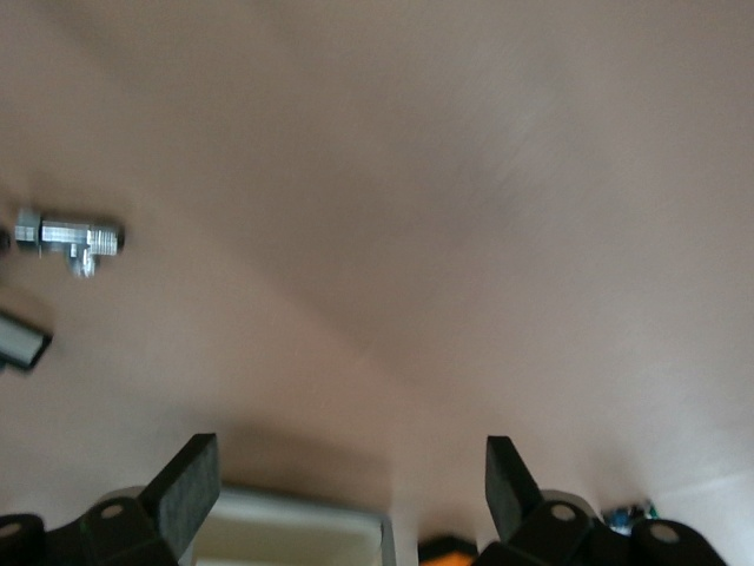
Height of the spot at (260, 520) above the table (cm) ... 3.0
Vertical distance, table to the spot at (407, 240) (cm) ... 0.0
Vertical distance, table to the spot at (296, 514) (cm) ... 2.2
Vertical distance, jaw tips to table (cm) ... 18.4
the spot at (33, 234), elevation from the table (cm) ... 2.0
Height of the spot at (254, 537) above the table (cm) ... 5.0
